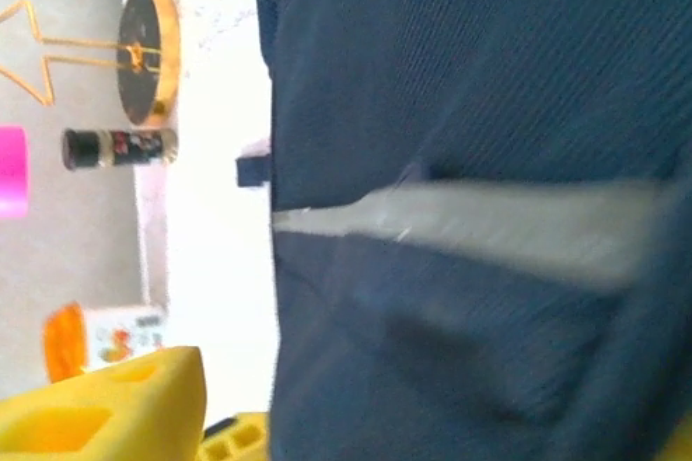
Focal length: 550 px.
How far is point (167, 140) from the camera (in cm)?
57.6
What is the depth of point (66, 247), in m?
0.700
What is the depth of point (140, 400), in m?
0.072
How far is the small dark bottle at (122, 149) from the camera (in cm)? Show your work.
Physical span ≈ 10.9 cm
Endpoints: (62, 149), (177, 149)
Span in pixels = 177 - 62 = 115 px
Depth = focal length × physical span / span in pixels = 550 × 10.9 / 115 = 52.1 cm
